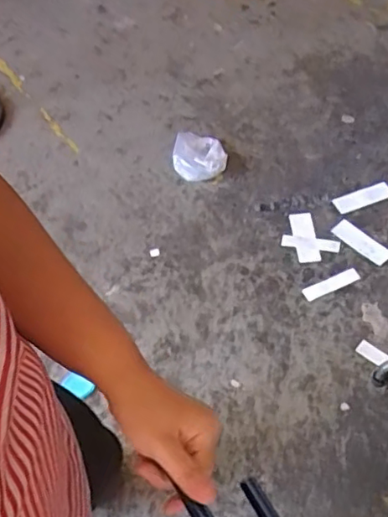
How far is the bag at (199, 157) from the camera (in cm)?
182.5
